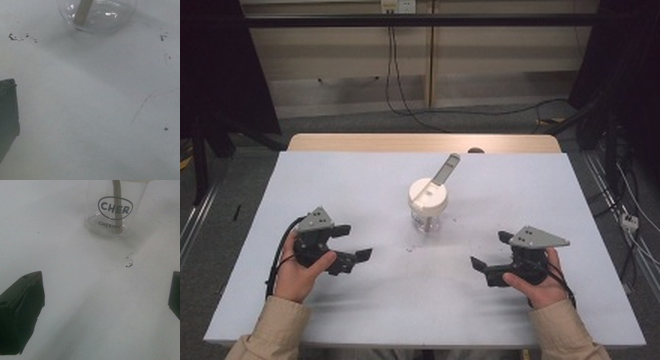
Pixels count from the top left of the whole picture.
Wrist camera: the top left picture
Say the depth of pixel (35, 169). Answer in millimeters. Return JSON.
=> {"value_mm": 144}
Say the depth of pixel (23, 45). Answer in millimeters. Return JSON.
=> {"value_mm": 218}
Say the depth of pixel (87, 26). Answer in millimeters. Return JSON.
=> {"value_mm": 216}
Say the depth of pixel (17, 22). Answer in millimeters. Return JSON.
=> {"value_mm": 243}
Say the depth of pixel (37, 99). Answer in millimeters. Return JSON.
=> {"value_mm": 176}
